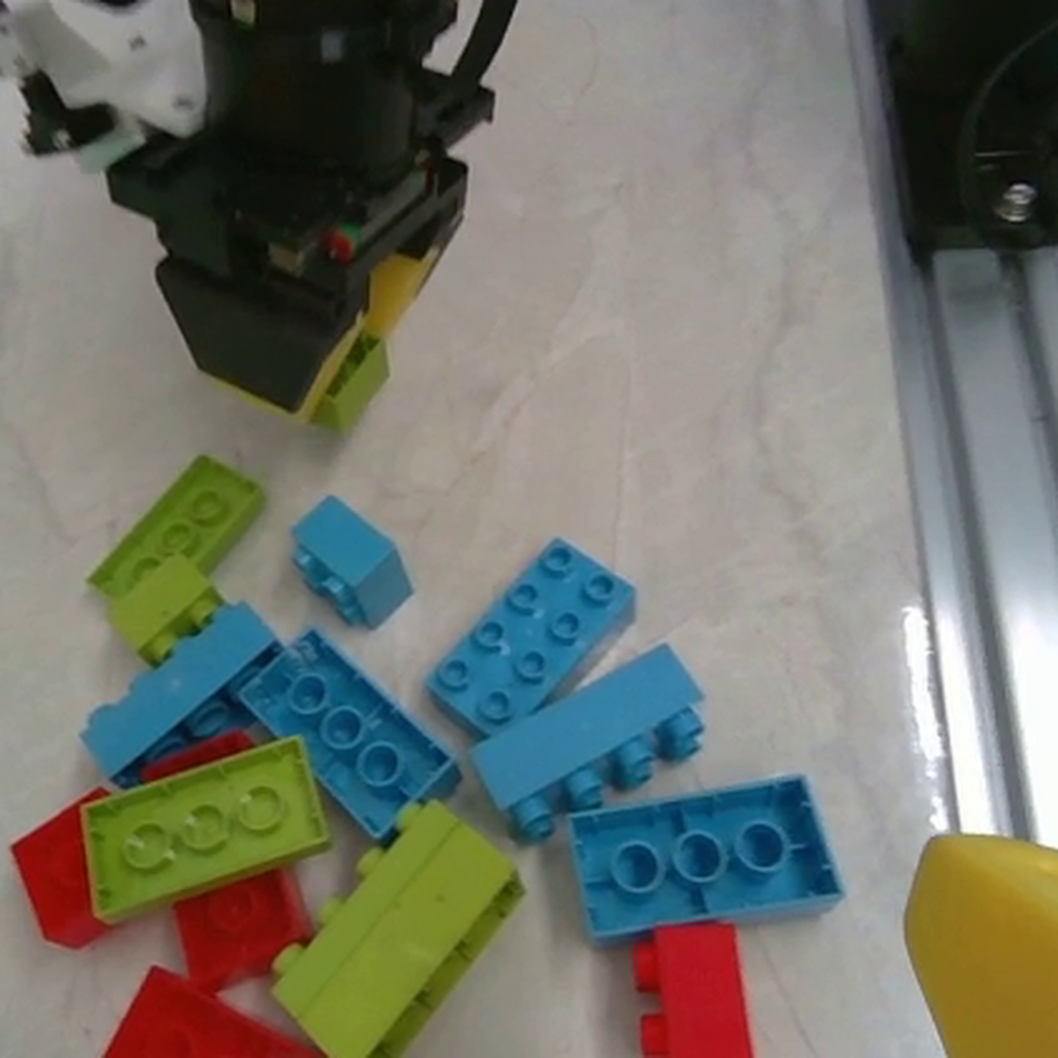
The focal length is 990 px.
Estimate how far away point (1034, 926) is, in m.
0.076
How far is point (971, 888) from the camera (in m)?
0.084
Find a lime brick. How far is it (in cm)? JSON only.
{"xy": [207, 828], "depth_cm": 27.3}
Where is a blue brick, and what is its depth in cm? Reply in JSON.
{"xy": [737, 853], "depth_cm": 25.0}
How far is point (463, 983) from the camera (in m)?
0.266
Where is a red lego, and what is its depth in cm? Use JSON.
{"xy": [687, 966], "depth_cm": 23.1}
